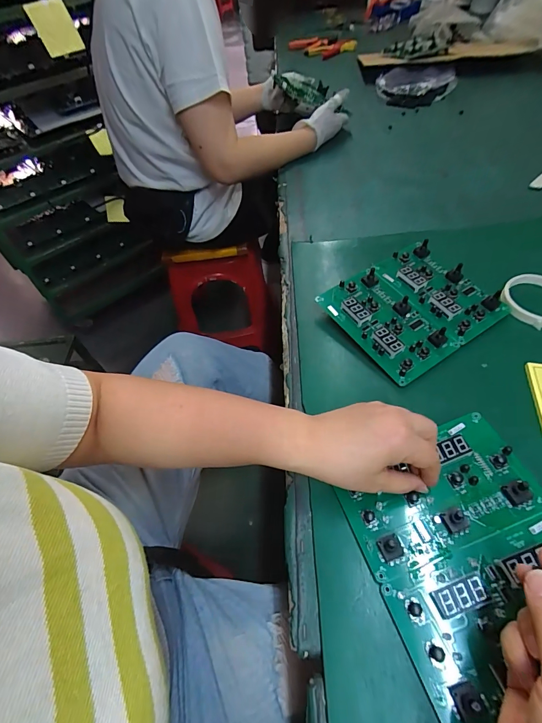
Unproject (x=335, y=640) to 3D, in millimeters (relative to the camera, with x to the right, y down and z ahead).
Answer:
(51, 223, 286)

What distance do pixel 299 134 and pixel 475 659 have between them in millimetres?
903

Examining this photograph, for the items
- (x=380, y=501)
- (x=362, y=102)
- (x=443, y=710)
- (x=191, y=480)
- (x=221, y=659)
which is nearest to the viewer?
(x=443, y=710)

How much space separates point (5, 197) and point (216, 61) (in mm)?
972

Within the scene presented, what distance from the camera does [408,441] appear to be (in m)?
0.279

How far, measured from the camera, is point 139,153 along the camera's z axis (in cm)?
78.6

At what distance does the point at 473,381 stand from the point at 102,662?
43.1 centimetres

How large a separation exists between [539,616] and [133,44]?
922mm

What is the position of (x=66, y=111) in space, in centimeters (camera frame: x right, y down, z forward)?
(-63.1, -77.4, 110.3)

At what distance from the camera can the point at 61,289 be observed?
1.323m

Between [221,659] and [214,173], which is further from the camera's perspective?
[214,173]

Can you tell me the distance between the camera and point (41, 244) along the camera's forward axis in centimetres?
124.5

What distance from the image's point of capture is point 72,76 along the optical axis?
1.045 metres

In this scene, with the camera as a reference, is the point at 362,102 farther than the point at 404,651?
Yes

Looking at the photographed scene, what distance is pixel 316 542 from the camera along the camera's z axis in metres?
0.332

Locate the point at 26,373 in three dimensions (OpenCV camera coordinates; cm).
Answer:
(-17.9, 0.9, 26.2)

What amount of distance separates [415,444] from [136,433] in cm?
23.4

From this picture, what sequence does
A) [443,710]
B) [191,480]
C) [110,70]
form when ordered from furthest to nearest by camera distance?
[110,70]
[191,480]
[443,710]

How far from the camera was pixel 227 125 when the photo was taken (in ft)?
2.327

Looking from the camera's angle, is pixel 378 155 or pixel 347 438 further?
pixel 378 155

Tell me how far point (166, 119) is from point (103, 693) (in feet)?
2.840

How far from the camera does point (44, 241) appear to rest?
124.3 centimetres

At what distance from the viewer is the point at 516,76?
105.8 cm
